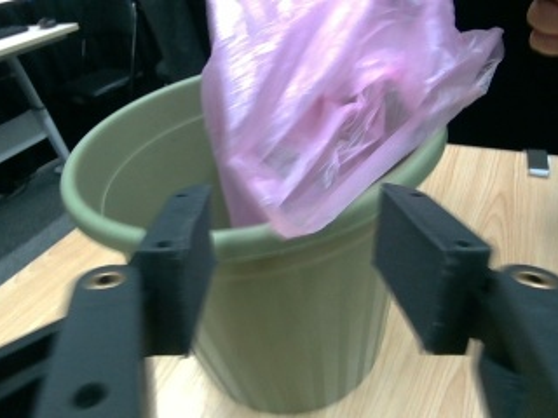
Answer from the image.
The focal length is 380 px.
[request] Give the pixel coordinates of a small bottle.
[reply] not visible
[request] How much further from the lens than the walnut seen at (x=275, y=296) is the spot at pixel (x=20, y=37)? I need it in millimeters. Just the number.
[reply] no walnut in this image
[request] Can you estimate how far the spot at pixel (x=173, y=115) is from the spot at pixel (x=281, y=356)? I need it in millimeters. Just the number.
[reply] 198
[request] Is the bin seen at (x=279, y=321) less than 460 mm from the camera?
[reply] yes
